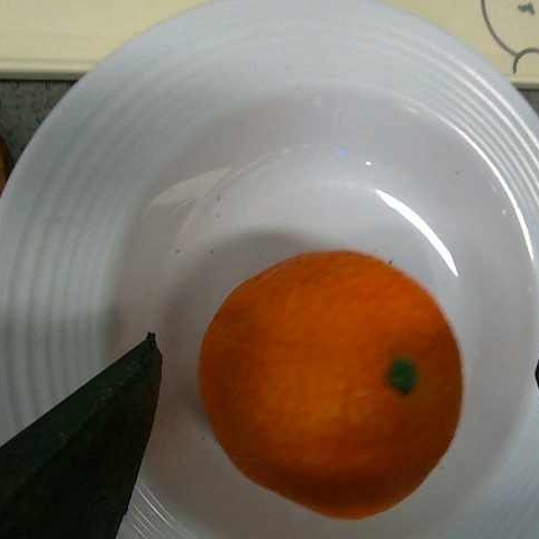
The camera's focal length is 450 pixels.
Input: Is the fingertip distance to the plate at <254, 134> shorter than 200 mm? Answer yes or no.
Output: yes
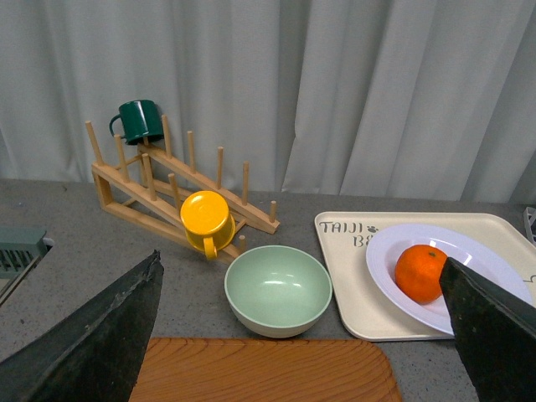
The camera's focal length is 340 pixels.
Input: Is the fingertip distance to the orange shorter than 800 mm? Answer yes or no.
Output: yes
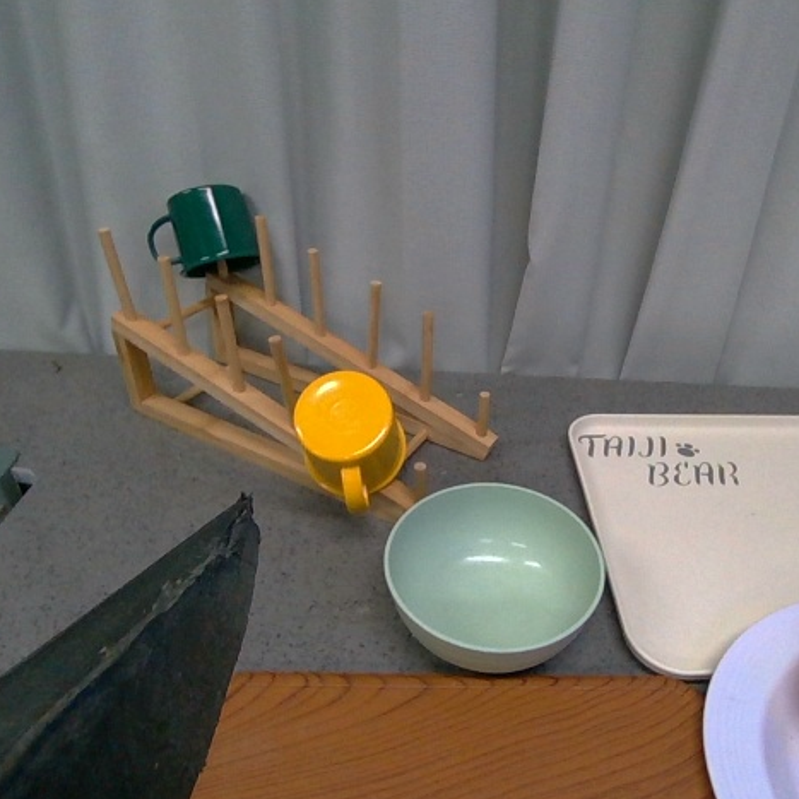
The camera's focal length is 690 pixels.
Input: Is the fingertip distance to the plate at <775, 745> shorter than 210 mm? Answer yes or no.
Output: no
